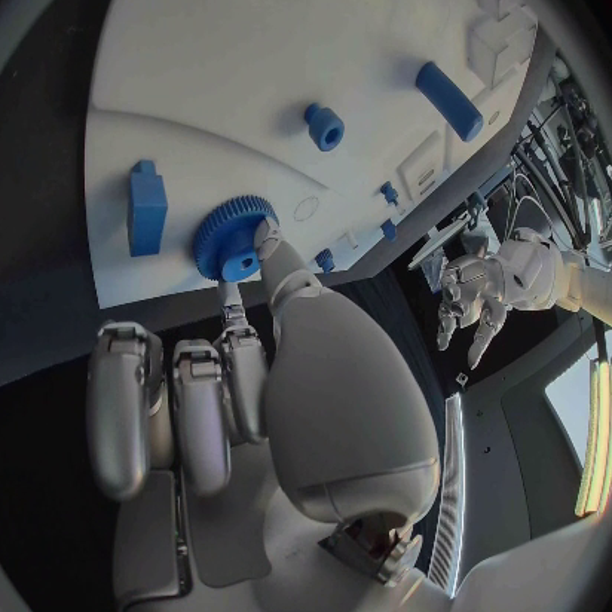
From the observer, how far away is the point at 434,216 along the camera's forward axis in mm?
456

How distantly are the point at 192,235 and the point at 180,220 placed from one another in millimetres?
14

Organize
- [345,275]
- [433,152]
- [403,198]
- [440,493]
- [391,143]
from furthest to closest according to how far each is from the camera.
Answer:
[440,493] > [345,275] > [403,198] > [433,152] > [391,143]

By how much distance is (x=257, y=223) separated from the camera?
11.3 centimetres

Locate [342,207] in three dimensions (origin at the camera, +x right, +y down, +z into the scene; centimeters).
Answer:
(3.6, -7.5, 18.3)

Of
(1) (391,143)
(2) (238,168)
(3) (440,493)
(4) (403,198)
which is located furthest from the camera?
(3) (440,493)

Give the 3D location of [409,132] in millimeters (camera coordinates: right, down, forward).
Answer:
(87, -114, 133)

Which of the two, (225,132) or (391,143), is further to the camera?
(391,143)

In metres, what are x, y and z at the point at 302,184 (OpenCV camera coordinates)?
(-0.001, -0.065, 0.127)

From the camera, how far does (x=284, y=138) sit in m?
0.08

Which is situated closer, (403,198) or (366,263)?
(403,198)

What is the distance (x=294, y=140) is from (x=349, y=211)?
0.434ft

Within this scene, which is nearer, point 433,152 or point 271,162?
point 271,162

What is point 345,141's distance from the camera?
9.6 centimetres

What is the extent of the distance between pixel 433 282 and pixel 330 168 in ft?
6.99

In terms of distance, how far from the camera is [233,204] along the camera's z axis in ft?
0.33

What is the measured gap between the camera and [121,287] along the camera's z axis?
3.65 inches

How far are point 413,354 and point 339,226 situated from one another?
2.19m

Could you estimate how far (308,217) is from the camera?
0.545 feet

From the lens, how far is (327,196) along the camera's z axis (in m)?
0.16

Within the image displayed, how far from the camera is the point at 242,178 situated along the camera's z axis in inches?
3.73

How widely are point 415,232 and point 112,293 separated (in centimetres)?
60.4

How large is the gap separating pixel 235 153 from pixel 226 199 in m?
0.03
